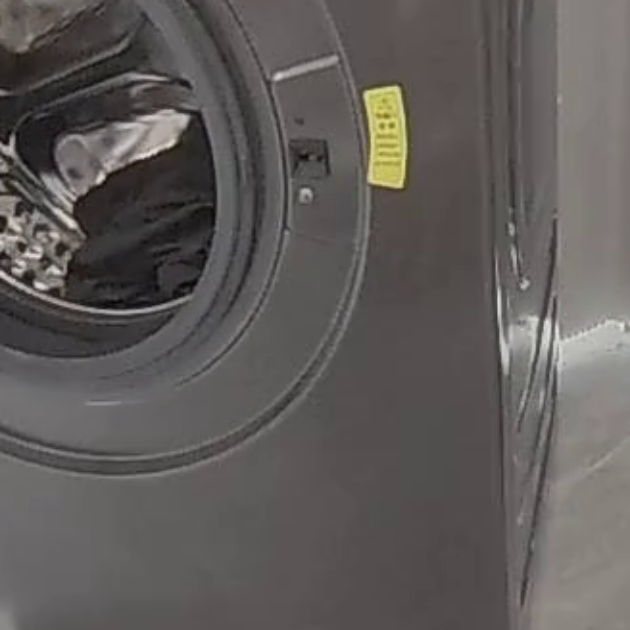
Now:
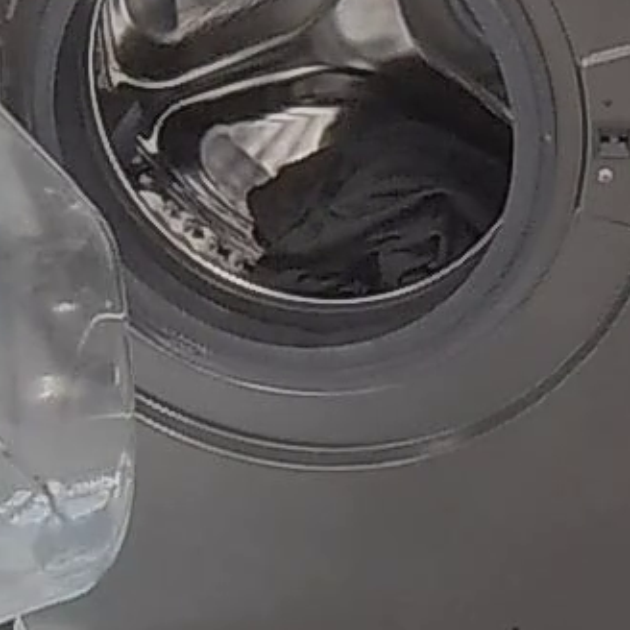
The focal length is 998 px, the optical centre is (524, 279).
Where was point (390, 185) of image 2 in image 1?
[173, 196]
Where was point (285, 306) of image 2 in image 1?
[63, 315]
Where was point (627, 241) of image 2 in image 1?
[336, 261]
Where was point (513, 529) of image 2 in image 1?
[272, 547]
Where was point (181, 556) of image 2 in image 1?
out of view
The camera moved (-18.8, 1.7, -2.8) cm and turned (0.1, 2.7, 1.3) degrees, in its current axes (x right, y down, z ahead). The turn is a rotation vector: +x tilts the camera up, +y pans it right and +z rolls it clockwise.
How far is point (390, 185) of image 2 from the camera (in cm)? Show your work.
In image 1: (173, 196)
Lens distortion: too large to triangulate
Depth by eye ≈ 70.4 cm
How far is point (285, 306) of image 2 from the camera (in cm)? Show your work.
In image 1: (63, 315)
Lens distortion: too large to triangulate
Depth by eye ≈ 67.1 cm
